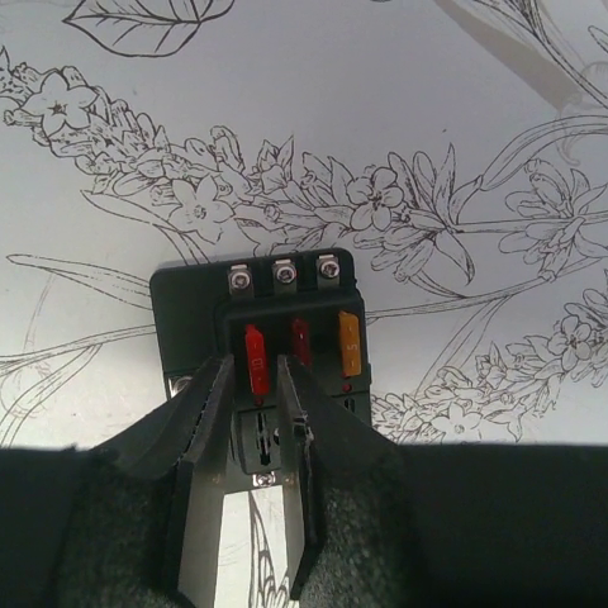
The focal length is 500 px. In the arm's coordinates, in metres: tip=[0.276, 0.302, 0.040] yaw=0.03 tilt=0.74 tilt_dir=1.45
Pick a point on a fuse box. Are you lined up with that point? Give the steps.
Fuse box: at (260, 309)
Spot straight below the gripper: (242, 363)
Offset right in the image: about 0.006 m
Offset up in the image: about 0.015 m
Image right, in the arm's axes = (cos(yaw), sin(yaw)) = (cos(0.03), sin(0.03)) = (1.000, 0.030)
Image up, in the arm's axes = (-sin(yaw), cos(yaw)) = (-0.030, 1.000)
Move = offset right * image right + offset up * image up = 0.006 * (1.000, 0.030) + 0.015 * (-0.030, 1.000) = (0.006, 0.015) m
Target = tip + move = (0.276, 0.302) + (0.006, 0.015) = (0.282, 0.317) m
Distance to move = sqrt(0.006^2 + 0.015^2) = 0.016 m
Lined up (within 0.02 m)? 0.016 < 0.02, so yes
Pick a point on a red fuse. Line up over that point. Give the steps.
Red fuse: at (253, 341)
Spot straight below the gripper: (242, 363)
Offset right in the image: about 0.004 m
Offset up in the image: about 0.006 m
Image right, in the arm's axes = (cos(yaw), sin(yaw)) = (cos(0.03), sin(0.03)) = (1.000, 0.030)
Image up, in the arm's axes = (-sin(yaw), cos(yaw)) = (-0.030, 1.000)
Move = offset right * image right + offset up * image up = 0.004 * (1.000, 0.030) + 0.006 * (-0.030, 1.000) = (0.004, 0.006) m
Target = tip + move = (0.276, 0.302) + (0.004, 0.006) = (0.280, 0.308) m
Distance to move = sqrt(0.004^2 + 0.006^2) = 0.007 m
Lined up to begin with (within 0.02 m)? 0.007 < 0.02, so yes
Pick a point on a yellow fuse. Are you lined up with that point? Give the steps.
Yellow fuse: at (350, 323)
Spot straight below the gripper: (242, 363)
Offset right in the image: about 0.035 m
Offset up in the image: about 0.010 m
Image right, in the arm's axes = (cos(yaw), sin(yaw)) = (cos(0.03), sin(0.03)) = (1.000, 0.030)
Image up, in the arm's axes = (-sin(yaw), cos(yaw)) = (-0.030, 1.000)
Move = offset right * image right + offset up * image up = 0.035 * (1.000, 0.030) + 0.010 * (-0.030, 1.000) = (0.035, 0.011) m
Target = tip + move = (0.276, 0.302) + (0.035, 0.011) = (0.311, 0.313) m
Distance to move = sqrt(0.035^2 + 0.011^2) = 0.037 m
Lined up (within 0.02 m)? 0.037 >= 0.02, so no
